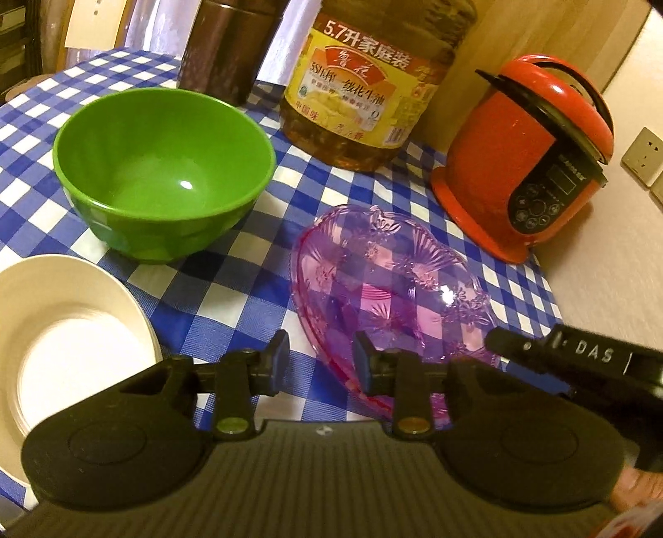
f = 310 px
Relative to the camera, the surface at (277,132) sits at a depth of 36.0 cm.
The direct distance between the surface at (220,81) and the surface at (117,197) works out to 23.6 cm.
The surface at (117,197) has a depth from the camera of 19.4 cm.
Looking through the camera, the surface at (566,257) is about 40.6 cm away.
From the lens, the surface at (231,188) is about 21.2 cm away.
